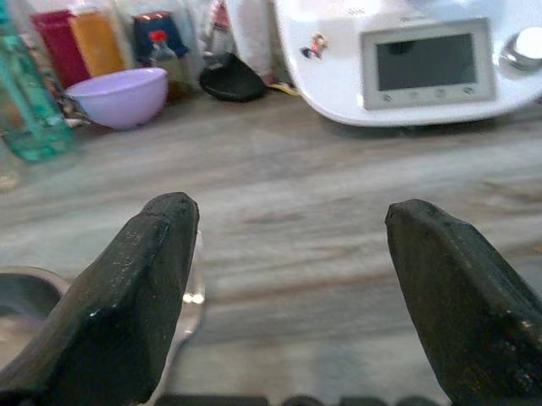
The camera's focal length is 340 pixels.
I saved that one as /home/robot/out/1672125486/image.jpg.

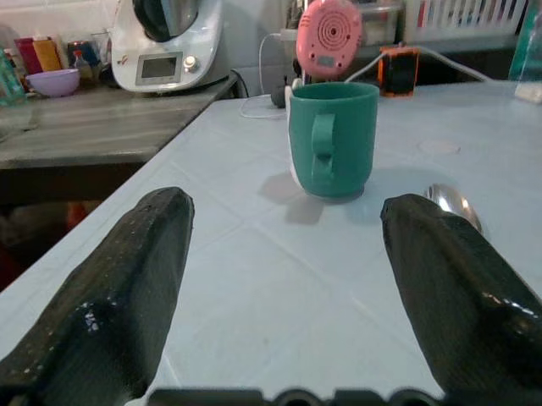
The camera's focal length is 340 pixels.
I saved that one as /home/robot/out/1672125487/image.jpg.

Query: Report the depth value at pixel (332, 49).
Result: 65.8 cm
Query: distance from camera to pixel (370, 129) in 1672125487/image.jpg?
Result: 27.8 cm
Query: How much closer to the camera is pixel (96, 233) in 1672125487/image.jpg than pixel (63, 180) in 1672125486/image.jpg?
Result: 7.8 cm
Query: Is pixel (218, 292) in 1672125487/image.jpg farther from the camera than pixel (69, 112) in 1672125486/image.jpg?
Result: no
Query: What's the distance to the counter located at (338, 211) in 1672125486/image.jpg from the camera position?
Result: 25.8 cm
